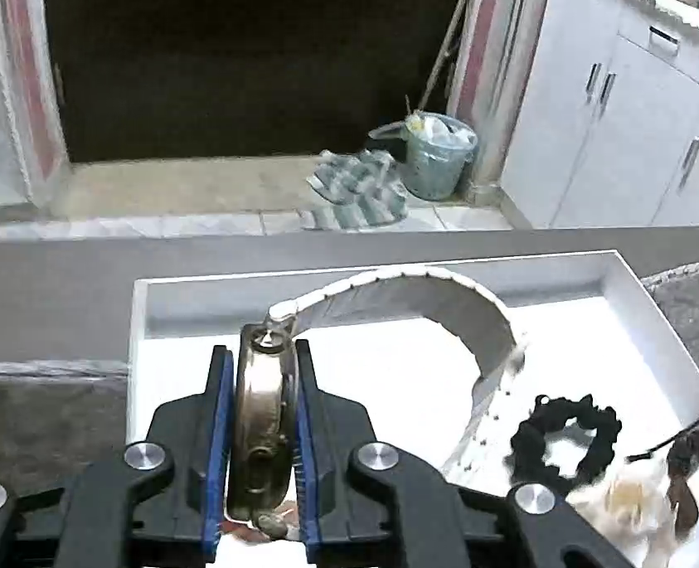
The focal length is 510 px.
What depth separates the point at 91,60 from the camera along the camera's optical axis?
1.40 metres

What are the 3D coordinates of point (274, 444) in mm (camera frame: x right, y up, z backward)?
(-14, -32, -98)

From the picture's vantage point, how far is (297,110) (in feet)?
5.72

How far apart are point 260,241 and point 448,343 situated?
5.59 inches

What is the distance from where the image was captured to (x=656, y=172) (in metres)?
1.07

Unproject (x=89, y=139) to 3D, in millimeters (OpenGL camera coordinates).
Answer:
(-917, 509, -1600)

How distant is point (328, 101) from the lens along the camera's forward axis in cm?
174.6

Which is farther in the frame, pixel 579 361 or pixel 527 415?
pixel 579 361

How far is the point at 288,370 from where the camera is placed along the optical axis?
0.11 m

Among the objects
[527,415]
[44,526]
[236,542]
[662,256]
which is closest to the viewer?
[44,526]

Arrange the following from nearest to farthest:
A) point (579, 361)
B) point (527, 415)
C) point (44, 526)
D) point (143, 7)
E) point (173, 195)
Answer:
point (44, 526) < point (527, 415) < point (579, 361) < point (143, 7) < point (173, 195)

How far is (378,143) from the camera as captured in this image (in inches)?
74.85

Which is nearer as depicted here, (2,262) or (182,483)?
(182,483)

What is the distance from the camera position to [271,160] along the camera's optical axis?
184.3 centimetres

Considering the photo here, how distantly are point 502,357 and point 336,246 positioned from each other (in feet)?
0.79

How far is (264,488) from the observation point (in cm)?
9.9

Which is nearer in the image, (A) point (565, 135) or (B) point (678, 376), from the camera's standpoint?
(B) point (678, 376)

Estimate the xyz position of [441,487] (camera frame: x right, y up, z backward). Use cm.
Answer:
(1.6, -3.3, -7.7)

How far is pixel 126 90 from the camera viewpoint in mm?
1517

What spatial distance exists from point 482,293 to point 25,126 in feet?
5.01

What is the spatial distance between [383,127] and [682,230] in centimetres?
151.0

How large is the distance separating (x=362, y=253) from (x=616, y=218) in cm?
114.0
